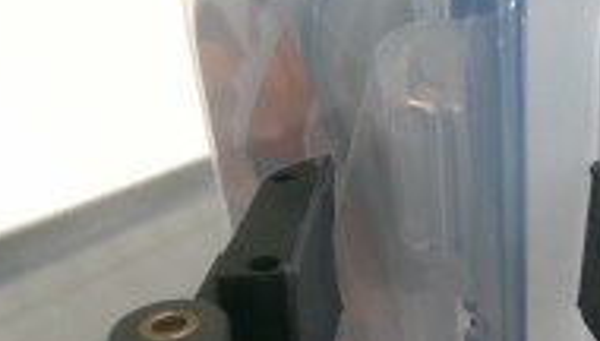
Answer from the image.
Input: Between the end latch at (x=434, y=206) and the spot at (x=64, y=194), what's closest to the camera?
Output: Closer: the end latch at (x=434, y=206)
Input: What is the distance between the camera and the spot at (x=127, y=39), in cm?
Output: Its depth is about 52.1 centimeters.
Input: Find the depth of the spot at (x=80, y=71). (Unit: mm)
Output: 485 millimeters.
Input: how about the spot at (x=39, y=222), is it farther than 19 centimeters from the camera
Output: Yes.
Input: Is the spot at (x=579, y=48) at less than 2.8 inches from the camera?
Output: No.
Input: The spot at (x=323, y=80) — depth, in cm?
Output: It's about 13.0 centimeters away.
